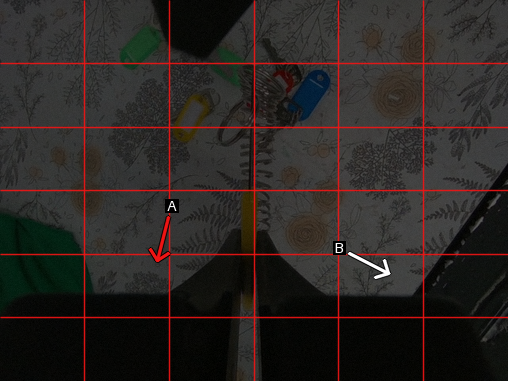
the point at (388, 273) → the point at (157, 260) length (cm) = 23.1
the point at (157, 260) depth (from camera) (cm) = 32.6
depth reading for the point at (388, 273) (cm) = 28.6
